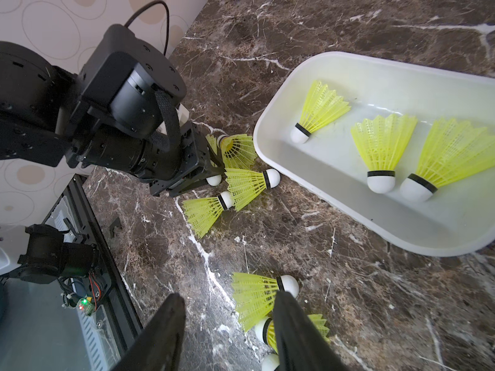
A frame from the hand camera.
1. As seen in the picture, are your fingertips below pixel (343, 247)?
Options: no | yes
yes
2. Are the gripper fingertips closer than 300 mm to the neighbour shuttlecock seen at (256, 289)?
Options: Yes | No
Yes
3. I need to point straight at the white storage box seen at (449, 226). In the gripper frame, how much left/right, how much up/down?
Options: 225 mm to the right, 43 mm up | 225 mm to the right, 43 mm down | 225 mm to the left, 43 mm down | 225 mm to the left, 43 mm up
225 mm to the right, 43 mm down
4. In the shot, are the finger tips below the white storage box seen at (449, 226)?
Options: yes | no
yes
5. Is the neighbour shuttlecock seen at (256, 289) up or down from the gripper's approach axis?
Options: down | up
down
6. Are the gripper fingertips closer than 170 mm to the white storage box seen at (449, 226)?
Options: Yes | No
No
